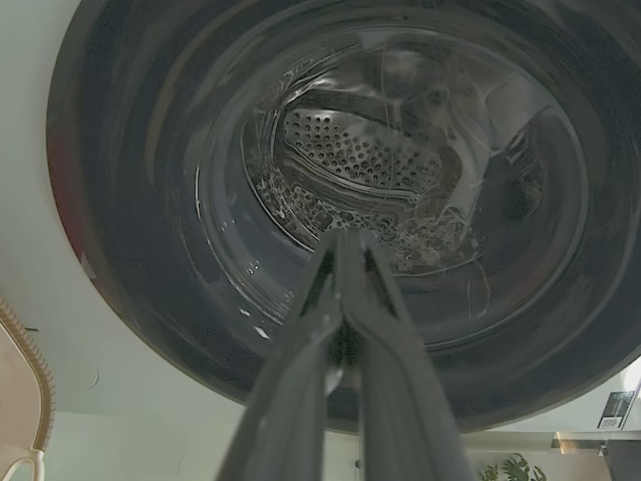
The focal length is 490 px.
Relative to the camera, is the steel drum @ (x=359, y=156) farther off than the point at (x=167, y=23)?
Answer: Yes
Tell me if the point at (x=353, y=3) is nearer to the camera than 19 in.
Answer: Yes
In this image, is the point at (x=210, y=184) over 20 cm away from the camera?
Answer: Yes
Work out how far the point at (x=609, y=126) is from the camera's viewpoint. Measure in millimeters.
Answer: Around 308 mm
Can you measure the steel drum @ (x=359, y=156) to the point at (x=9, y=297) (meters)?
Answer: Around 0.397 m
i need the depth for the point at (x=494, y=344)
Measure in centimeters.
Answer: Around 44.1 cm
